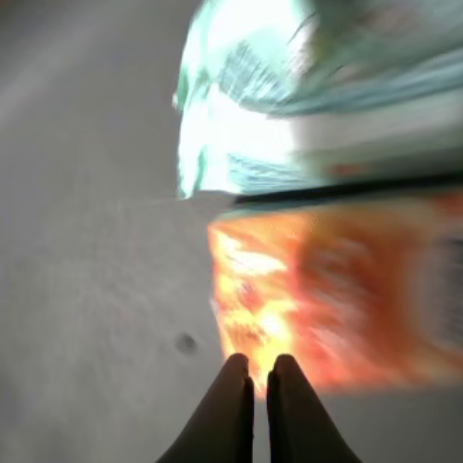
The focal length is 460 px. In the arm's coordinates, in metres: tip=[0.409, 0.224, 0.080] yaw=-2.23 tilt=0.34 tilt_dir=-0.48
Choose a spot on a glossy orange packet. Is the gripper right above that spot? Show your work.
Glossy orange packet: at (363, 283)
Going straight down, the gripper lands at: (260, 331)
Error right in the picture ≈ 0.026 m
Error up in the picture ≈ 0.016 m
Picture right, in the arm's axes = (cos(yaw), sin(yaw)) = (cos(-2.23), sin(-2.23)) = (-0.612, -0.790)
Picture up, in the arm's axes = (-sin(yaw), cos(yaw)) = (0.790, -0.612)
Move = error right × picture right + error up × picture up = 0.026 × (-0.612, -0.790) + 0.016 × (0.790, -0.612) = (-0.003, -0.030) m
Target = tip + move = (0.409, 0.224) + (-0.003, -0.030) = (0.406, 0.194) m
Distance to move = √((-0.003)² + (-0.030)²) = 0.030 m
Lined up (within 0.02 m)? 0.030 ≥ 0.02, so no
